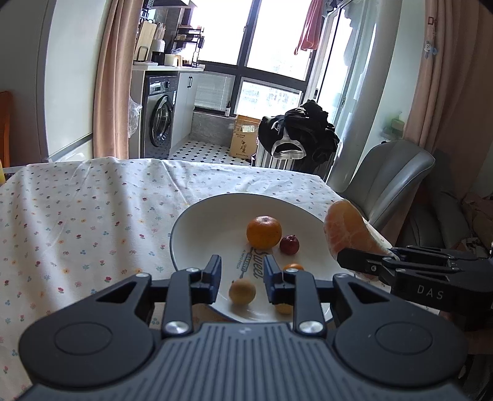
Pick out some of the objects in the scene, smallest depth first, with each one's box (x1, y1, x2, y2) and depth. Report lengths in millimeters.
1. light brown round fruit: [229, 278, 256, 305], 198 mm
2. orange fruit: [324, 199, 393, 260], 200 mm
3. light brown round fruit: [275, 304, 294, 315], 201 mm
4. orange fruit: [246, 216, 282, 250], 268 mm
5. white plate: [170, 193, 348, 322], 285 mm
6. pink curtain: [93, 0, 143, 159], 964 mm
7. gray chair: [339, 139, 435, 232], 980 mm
8. wooden cutting board: [133, 21, 157, 61], 1125 mm
9. washing machine: [141, 76, 178, 159], 1532 mm
10. pink towel: [294, 0, 324, 55], 1553 mm
11. cardboard box: [229, 115, 260, 160], 2447 mm

